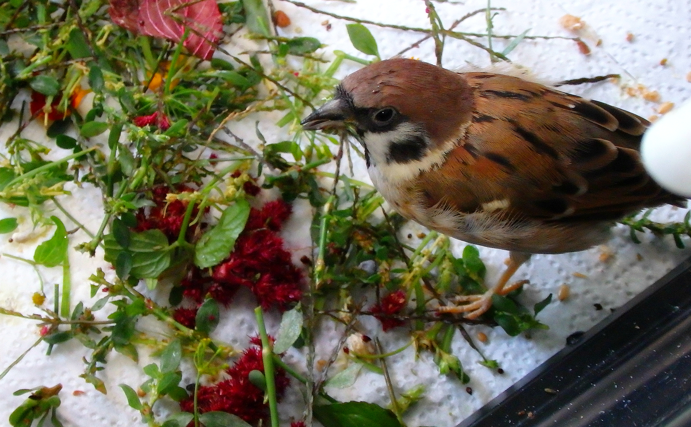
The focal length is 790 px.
**Question:** Taking depth into account, what's the distance between pixel (5,135) and the red flower near (238,390)?
a: 19 cm
b: 11 cm
c: 32 cm
d: 6 cm
**Answer:** b: 11 cm

**Question:** Depth estimate for the sparrow, please.
a: 83 cm
b: 18 cm
c: 39 cm
d: 177 cm
**Answer:** b: 18 cm

**Question:** what is distance between pixel (302,62) and the sparrow near (496,160)
a: 6 cm
b: 9 cm
**Answer:** b: 9 cm

